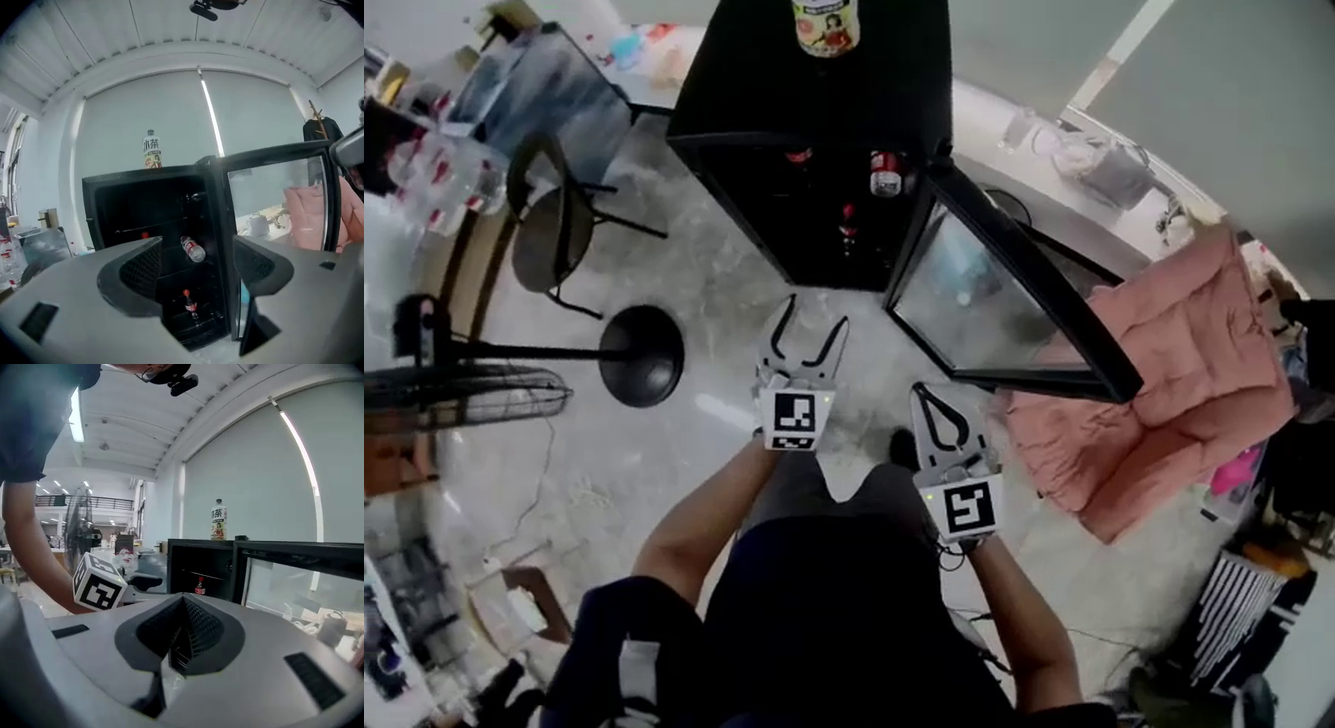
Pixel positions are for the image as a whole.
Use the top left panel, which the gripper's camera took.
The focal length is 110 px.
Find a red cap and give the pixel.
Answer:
[186,292]

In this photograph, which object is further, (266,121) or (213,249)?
(266,121)

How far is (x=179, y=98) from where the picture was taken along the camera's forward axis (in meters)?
1.095

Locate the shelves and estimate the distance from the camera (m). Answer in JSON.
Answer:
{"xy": [198, 266], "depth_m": 0.377}

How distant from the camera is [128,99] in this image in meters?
1.140

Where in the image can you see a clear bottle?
(192,249)

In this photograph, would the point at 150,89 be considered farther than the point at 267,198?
Yes

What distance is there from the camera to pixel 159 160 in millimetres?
451

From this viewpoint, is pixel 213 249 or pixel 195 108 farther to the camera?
pixel 195 108

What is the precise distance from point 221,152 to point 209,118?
1.350 ft

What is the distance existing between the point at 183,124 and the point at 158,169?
96.4 cm

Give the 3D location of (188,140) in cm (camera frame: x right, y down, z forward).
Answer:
(6.2, -42.8, 105.8)

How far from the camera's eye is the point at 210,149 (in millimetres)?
1041

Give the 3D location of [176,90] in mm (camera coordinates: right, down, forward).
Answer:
(-105, -1131, 1105)

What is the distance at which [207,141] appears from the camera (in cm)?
104.7

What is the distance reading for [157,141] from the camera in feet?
1.505

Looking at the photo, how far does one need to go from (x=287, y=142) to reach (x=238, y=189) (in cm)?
155.3

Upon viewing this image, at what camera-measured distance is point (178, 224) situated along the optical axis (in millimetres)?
556

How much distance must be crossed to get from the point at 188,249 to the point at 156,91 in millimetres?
1636

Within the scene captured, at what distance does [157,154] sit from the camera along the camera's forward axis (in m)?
0.449
